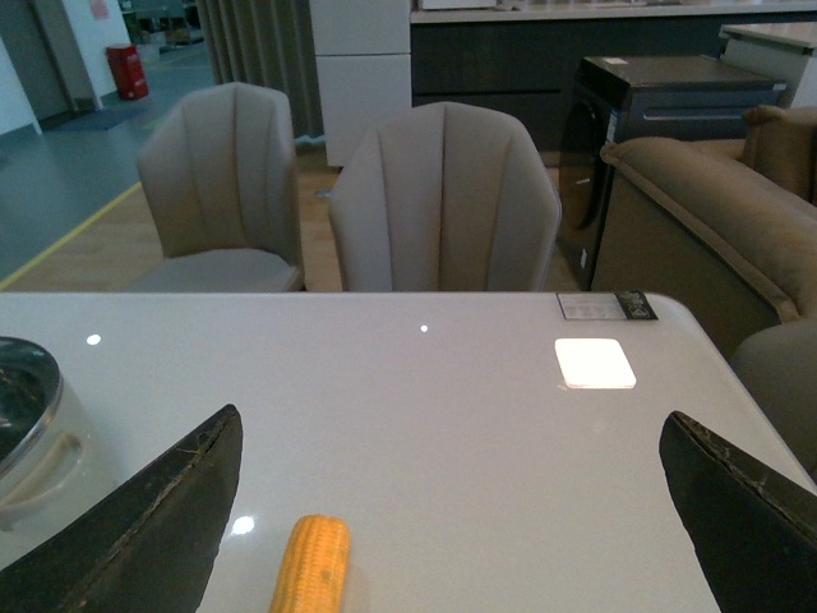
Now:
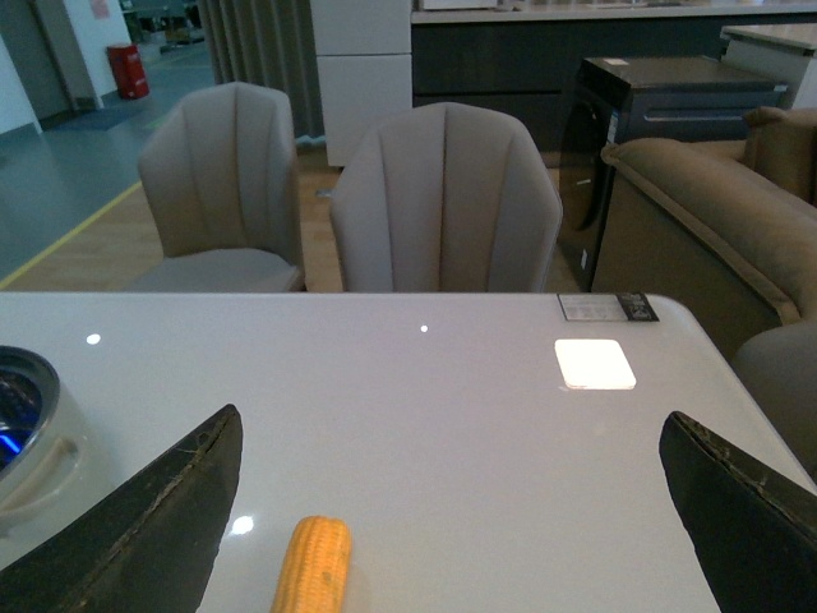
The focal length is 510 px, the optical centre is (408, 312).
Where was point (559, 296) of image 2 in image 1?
[558, 295]
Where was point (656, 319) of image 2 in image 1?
[655, 318]
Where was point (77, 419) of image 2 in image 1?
[76, 418]
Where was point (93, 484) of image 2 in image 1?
[93, 483]
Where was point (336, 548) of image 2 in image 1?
[335, 546]
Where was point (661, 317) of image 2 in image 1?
[660, 316]
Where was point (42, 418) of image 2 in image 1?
[46, 414]
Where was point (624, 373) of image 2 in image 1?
[624, 372]
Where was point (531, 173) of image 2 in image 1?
[530, 172]
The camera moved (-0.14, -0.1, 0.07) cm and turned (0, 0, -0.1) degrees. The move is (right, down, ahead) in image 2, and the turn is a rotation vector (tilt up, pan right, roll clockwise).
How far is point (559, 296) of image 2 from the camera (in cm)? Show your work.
Match in image 1: (558, 295)
Lens distortion: small
Without the rotation = (558, 295) rotated by (0, 0, 0.1) degrees = (558, 295)
Shift in x = 558 − 559 = -1 px, too small to triangulate
Depth ≈ 81.3 cm
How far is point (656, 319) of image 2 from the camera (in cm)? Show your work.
Match in image 1: (655, 318)
Lens distortion: small
Without the rotation = (655, 318) rotated by (0, 0, 0.1) degrees = (655, 318)
Shift in x = 655 − 656 = -1 px, too small to triangulate
Depth ≈ 75.5 cm
